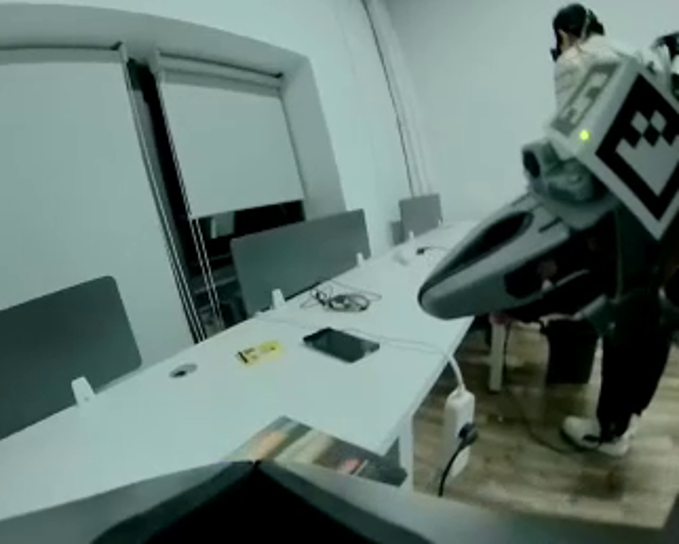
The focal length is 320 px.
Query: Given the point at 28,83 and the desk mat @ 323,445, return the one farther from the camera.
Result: the point at 28,83
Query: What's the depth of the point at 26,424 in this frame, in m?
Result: 0.390 meters
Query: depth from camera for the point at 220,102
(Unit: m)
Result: 1.186 meters
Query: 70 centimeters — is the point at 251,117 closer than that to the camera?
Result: no
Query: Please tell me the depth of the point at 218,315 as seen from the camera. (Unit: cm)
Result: 109.2 centimeters
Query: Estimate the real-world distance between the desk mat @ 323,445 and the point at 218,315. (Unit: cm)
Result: 85.2 centimeters
